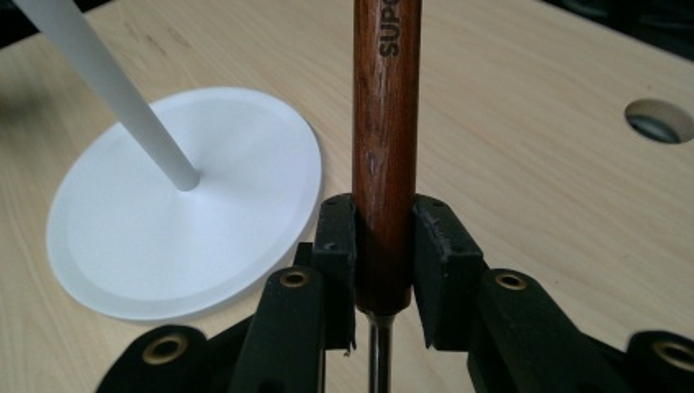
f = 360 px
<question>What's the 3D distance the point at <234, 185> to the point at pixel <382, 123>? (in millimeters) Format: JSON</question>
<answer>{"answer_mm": 207}</answer>
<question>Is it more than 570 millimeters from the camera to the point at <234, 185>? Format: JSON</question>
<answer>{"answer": false}</answer>
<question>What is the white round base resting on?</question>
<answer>The white round base is resting on the light wood-grain tabletop.</answer>
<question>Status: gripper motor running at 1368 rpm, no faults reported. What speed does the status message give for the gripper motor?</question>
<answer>The gripper motor is running at 1368 rpm.</answer>
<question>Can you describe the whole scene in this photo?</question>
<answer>A black gripper holds a reddish-brown wooden handle with a metal shaft coming out of its lower end. Behind it is a light wood-grain tabletop with a round hole in it. A white round base with a white pole rising from it stands on the table.</answer>
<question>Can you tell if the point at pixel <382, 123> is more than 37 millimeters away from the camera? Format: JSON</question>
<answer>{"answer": true}</answer>
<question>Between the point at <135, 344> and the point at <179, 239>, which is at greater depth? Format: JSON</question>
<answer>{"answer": "point at <179, 239>"}</answer>
